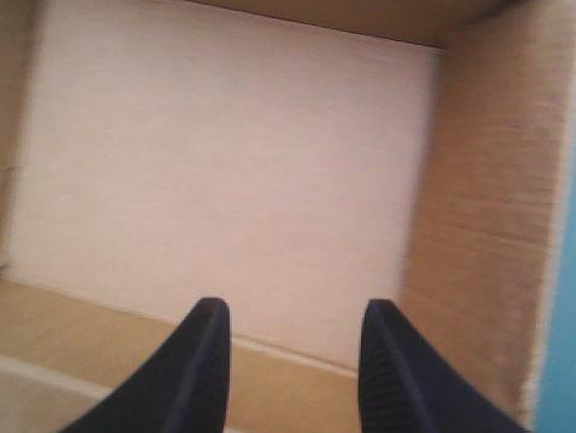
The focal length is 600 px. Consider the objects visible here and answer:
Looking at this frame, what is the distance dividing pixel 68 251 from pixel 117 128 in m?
0.07

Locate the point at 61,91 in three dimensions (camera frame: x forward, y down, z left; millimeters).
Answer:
(337, -70, 128)

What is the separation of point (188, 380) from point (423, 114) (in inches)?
9.93

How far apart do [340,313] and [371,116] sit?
0.10 metres

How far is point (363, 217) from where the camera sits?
315 millimetres

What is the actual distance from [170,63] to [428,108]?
14.2cm

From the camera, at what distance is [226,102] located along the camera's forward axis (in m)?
0.33

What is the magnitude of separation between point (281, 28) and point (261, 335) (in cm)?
16.5

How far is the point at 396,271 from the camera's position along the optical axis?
31.2 cm

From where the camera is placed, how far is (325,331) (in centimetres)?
31.7

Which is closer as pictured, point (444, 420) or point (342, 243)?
point (444, 420)

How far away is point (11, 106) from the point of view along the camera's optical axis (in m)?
0.33

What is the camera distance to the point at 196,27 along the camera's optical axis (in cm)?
32.7

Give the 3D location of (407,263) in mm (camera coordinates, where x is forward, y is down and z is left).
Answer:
(311, 24, -62)

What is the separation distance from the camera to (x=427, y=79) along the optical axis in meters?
0.31

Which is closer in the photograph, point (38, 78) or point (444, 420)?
point (444, 420)

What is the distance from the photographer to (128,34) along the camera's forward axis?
1.088 feet

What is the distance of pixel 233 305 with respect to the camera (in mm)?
323

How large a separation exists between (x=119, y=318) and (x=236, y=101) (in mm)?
131

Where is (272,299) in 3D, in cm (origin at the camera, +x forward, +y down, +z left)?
(32.0, 4.4, 0.8)
